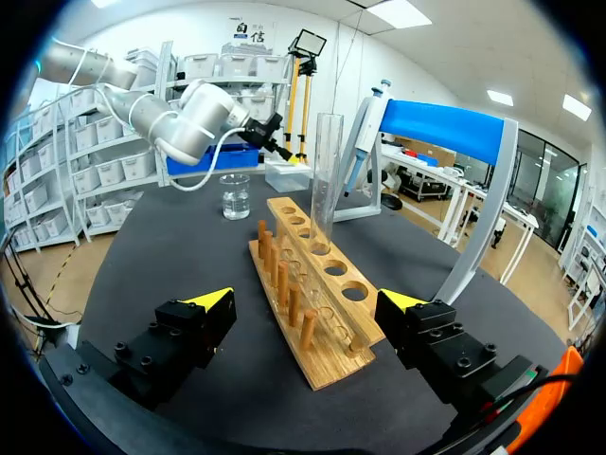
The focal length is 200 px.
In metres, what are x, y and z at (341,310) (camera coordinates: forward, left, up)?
(0.135, -0.025, -0.065)

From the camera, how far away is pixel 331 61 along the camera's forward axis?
201.4 cm

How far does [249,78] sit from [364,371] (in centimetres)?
191.3

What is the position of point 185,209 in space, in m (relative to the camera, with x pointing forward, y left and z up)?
(0.431, 0.303, 0.031)

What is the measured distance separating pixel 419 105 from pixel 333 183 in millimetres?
232

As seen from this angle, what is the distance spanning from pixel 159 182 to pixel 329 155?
1870mm

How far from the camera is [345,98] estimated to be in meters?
2.37

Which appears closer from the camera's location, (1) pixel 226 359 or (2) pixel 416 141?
(1) pixel 226 359

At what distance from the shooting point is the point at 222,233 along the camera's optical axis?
35.5 centimetres

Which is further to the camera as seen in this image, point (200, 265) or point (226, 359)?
point (200, 265)

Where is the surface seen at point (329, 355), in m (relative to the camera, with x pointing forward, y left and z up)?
(0.158, -0.021, -0.128)

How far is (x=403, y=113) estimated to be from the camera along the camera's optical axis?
0.870 feet

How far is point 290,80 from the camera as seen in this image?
1.48 metres

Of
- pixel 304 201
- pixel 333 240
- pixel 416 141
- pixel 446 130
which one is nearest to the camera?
pixel 446 130

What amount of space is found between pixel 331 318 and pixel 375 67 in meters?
3.42

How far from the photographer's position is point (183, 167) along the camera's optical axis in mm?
1427

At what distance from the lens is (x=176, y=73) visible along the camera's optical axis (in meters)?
1.22

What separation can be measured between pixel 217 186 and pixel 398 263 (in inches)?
21.49

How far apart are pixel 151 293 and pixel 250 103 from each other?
1.68 meters

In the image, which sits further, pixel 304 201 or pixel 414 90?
pixel 414 90

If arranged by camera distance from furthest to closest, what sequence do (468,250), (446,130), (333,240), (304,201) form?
(304,201) > (333,240) > (446,130) > (468,250)

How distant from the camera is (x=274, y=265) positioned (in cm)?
21.7

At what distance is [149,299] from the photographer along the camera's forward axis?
0.19 meters
